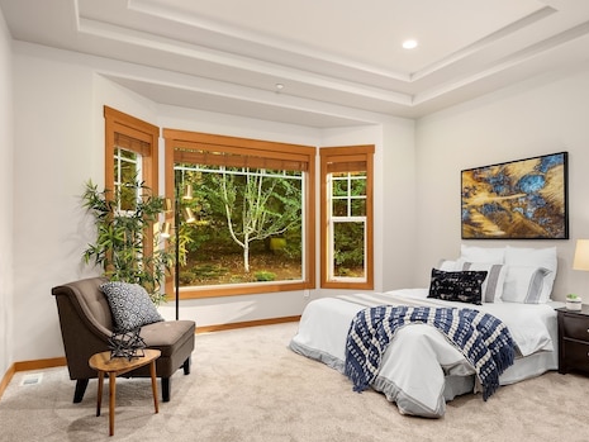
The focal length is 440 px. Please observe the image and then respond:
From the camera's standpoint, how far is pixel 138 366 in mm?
2803

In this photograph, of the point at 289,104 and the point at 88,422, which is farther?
the point at 289,104

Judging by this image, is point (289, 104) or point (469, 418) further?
point (289, 104)

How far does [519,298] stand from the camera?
3957 millimetres

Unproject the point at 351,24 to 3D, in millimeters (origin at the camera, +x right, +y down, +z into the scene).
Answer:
(511, -1740, 3894)

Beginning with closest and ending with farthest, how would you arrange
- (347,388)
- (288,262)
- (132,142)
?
1. (347,388)
2. (132,142)
3. (288,262)

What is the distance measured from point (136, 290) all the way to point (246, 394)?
1241 millimetres

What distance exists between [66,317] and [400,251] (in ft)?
13.6

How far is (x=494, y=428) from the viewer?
261cm

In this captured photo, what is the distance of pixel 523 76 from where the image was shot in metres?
4.45

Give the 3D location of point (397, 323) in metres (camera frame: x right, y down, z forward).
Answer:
(0.76, 0.75, 3.21)

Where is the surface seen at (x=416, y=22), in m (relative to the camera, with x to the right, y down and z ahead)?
(1.07, -1.75, 3.82)

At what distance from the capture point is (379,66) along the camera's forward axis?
15.9ft

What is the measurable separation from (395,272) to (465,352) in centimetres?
293

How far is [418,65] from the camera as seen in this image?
188 inches

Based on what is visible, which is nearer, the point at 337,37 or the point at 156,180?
the point at 337,37

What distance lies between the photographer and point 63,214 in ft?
13.4

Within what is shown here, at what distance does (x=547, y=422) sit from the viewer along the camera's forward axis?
2.67 m

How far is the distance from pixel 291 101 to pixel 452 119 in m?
2.05

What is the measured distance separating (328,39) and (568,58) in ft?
7.35

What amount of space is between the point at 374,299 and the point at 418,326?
1126 mm

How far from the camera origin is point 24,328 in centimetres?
392

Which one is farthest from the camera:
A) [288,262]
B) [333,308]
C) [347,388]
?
[288,262]
